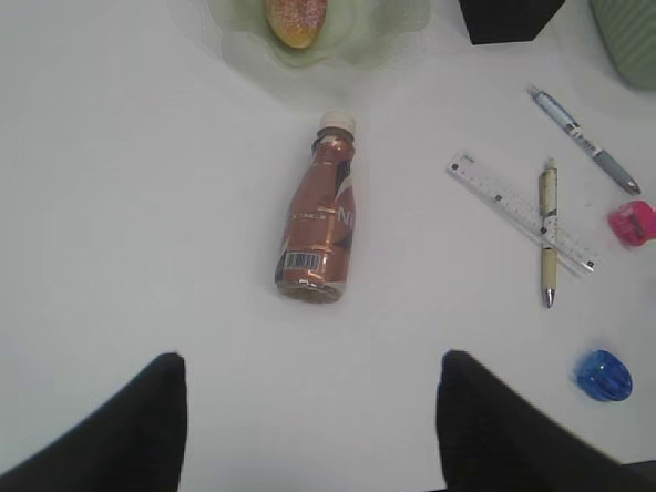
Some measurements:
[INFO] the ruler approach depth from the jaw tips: 404 mm.
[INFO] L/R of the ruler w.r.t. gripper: Right.
